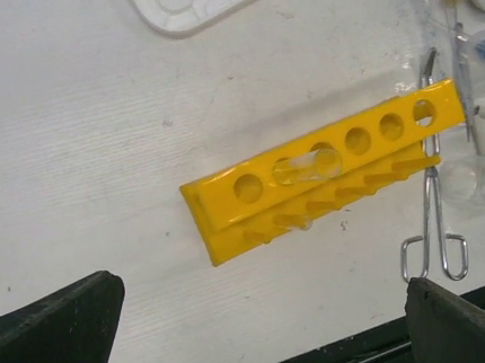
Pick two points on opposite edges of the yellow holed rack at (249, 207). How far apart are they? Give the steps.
Physical span: about 24.4 cm
Opposite edges: (198, 226), (462, 115)
Span in the image = sqrt((462 - 198)^2 + (226 - 115)^2) = 286 px
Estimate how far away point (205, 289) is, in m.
0.448
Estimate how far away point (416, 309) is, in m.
0.136
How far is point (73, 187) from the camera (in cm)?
41.5
